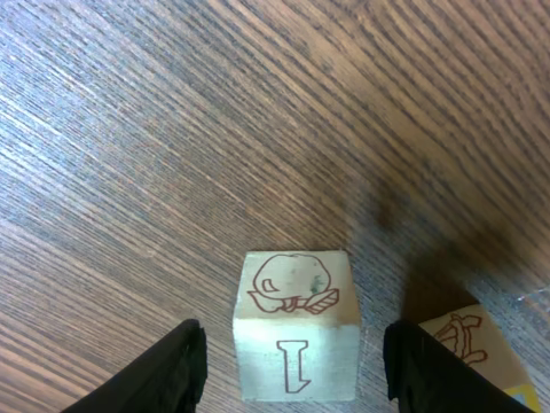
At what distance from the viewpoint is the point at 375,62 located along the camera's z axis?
0.288 ft

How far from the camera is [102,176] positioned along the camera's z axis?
0.346 ft

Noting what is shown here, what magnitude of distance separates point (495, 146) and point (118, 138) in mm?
99

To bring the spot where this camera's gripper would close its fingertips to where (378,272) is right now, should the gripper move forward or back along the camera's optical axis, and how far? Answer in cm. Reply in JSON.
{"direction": "forward", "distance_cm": 1.8}

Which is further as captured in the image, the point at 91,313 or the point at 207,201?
the point at 91,313

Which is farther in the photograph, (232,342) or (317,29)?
(232,342)

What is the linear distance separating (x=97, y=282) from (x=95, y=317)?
1.5cm

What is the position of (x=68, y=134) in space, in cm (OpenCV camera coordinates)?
(-5.4, -1.9, 10.1)

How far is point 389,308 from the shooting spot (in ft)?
0.391

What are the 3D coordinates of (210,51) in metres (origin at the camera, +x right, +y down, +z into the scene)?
(-0.015, -0.037, 0.089)

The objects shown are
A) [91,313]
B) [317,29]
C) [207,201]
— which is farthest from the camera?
[91,313]

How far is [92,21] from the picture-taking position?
0.089m

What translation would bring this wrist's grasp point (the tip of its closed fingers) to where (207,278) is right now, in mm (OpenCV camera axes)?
(-27, -11, 24)

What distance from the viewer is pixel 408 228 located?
10.6cm

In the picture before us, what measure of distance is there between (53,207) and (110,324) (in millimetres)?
45

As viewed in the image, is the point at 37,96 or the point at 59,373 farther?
the point at 59,373

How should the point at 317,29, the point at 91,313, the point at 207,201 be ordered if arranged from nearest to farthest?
the point at 317,29 → the point at 207,201 → the point at 91,313

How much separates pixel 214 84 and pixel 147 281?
0.066m

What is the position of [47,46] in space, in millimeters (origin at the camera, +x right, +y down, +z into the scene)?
(-54, -38, 92)

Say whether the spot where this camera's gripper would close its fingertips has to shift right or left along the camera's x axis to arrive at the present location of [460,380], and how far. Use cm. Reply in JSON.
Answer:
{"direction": "right", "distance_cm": 2.5}

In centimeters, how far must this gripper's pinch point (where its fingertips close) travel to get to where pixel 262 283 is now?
1.7

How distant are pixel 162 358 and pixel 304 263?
47 mm

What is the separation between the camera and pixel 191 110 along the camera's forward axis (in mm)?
96

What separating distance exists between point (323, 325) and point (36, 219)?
89 millimetres

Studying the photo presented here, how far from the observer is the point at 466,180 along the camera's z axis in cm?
9.8

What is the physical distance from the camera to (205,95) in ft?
0.308

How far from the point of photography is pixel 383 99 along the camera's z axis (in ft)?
0.299
